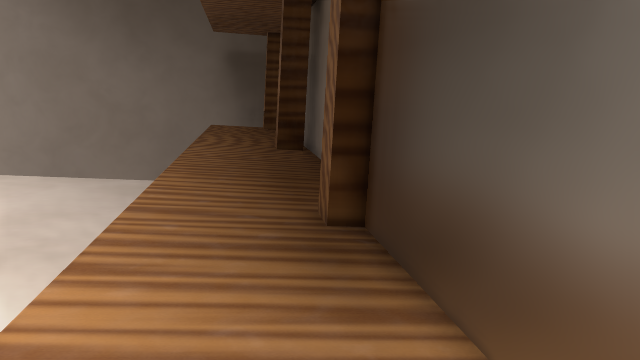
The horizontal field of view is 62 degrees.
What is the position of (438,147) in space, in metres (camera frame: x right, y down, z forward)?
(0.120, -0.033, 0.543)

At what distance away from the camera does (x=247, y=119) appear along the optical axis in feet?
12.134

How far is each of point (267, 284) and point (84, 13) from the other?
3444 millimetres

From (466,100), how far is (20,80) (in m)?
3.662

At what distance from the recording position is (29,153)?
352.9 centimetres

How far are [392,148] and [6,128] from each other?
138.46 inches

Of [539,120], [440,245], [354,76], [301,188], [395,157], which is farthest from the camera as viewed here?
[301,188]

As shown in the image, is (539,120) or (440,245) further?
(440,245)

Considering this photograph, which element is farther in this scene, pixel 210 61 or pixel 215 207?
pixel 210 61

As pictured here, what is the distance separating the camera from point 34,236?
1350 mm

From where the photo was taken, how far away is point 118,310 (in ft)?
1.542

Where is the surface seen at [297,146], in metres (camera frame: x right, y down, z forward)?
(-0.085, -0.126, 2.015)

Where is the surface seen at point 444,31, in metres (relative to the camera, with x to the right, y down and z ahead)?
(0.125, -0.149, 0.538)

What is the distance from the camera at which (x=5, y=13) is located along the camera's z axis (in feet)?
11.090

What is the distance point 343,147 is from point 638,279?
572 mm

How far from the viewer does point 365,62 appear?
0.802 metres

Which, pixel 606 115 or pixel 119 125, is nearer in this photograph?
pixel 606 115

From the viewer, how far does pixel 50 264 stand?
114.8 cm

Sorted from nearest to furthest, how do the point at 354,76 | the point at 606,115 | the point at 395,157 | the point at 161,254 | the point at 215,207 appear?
the point at 606,115 < the point at 161,254 < the point at 395,157 < the point at 354,76 < the point at 215,207

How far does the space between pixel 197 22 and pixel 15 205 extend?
2194mm

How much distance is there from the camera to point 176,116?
3627 millimetres

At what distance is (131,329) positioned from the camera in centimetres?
43.5

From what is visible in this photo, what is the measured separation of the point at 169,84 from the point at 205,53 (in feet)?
1.043
